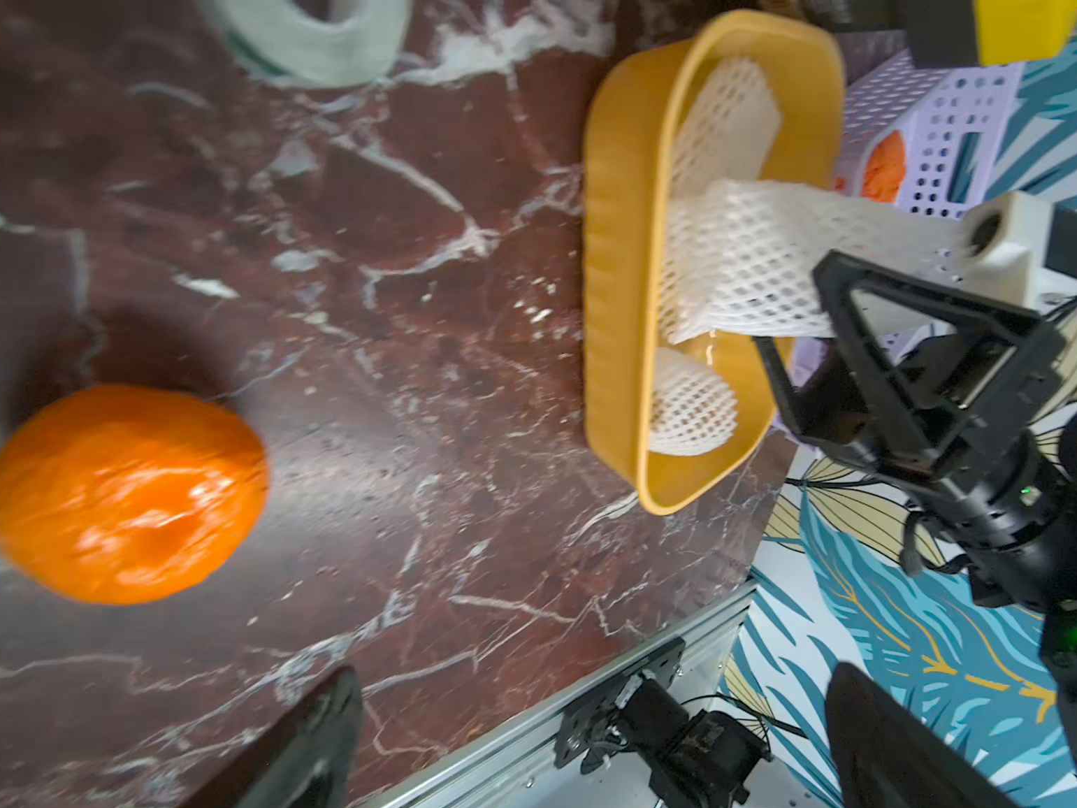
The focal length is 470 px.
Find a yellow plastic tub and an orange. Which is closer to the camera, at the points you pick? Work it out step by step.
Yellow plastic tub: at (652, 85), depth ≈ 19.5 cm
Orange: at (126, 484), depth ≈ 12.9 cm
Compare the depths: 12.9 < 19.5
Closer to the camera: orange
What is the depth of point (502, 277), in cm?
23.3
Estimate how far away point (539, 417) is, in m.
0.29
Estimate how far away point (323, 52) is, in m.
0.14
